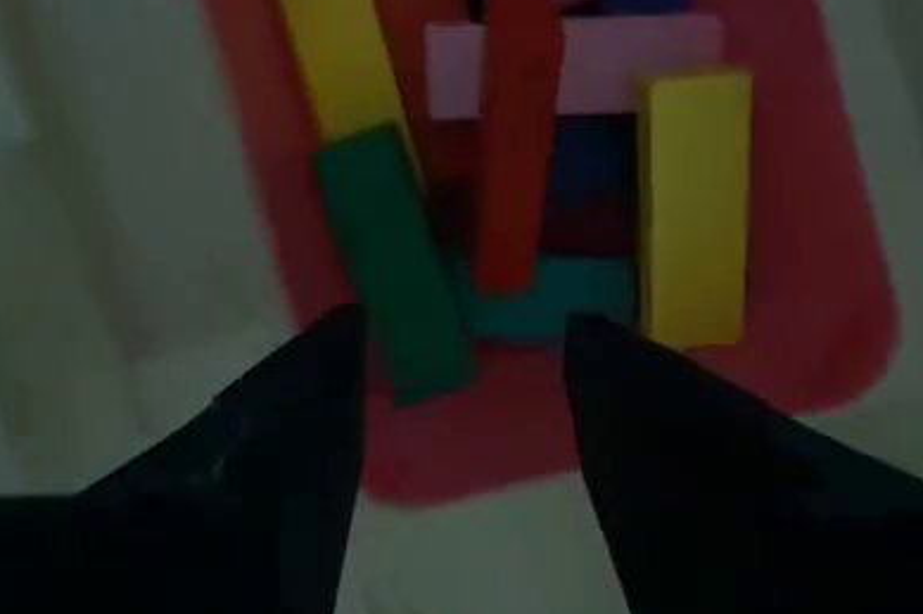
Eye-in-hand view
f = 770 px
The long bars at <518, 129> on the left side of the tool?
no
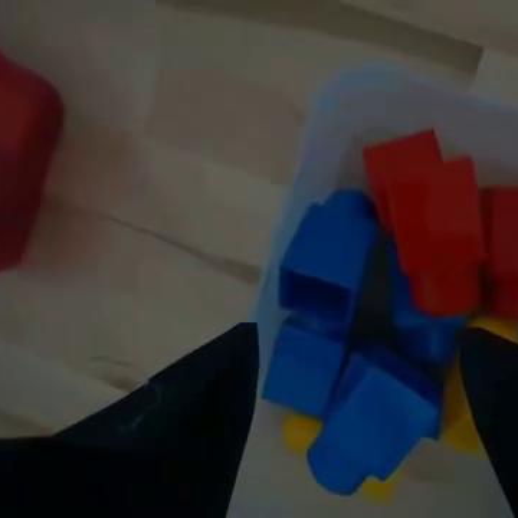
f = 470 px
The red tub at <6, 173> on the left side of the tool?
yes
